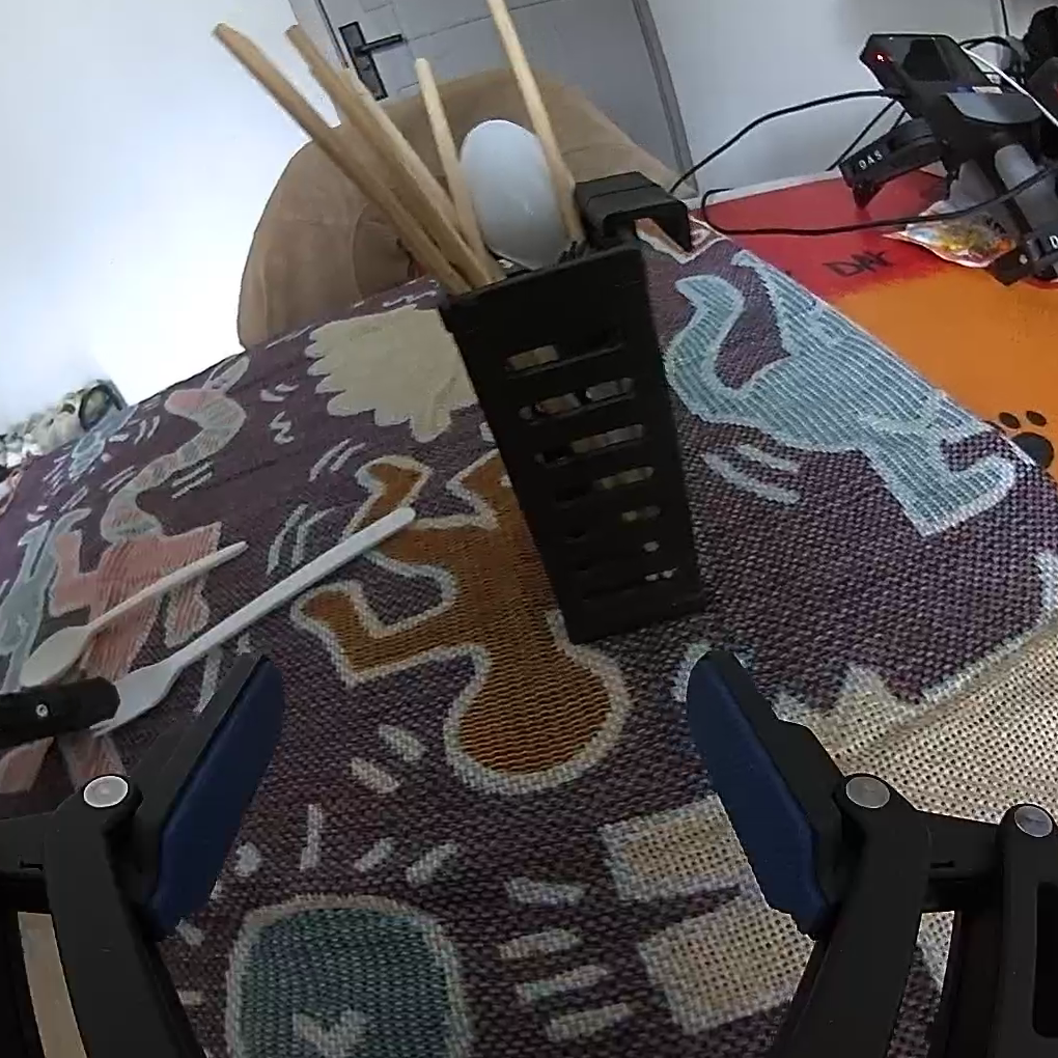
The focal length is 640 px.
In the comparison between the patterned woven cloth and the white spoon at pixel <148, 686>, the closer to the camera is the patterned woven cloth.
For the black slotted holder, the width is 4 cm.
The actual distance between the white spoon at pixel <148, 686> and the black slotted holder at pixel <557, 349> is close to 23 cm.
